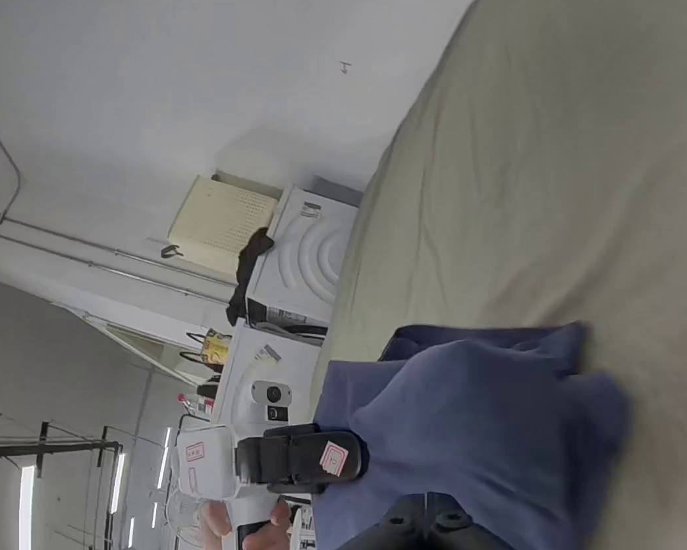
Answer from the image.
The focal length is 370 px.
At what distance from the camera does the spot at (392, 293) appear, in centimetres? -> Approximately 53 centimetres
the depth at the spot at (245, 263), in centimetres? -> Approximately 155 centimetres
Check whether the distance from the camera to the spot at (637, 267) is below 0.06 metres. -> No
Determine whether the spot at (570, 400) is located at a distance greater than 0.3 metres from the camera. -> No
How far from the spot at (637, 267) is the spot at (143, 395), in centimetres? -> Approximately 767 centimetres
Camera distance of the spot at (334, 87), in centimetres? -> Approximately 128 centimetres
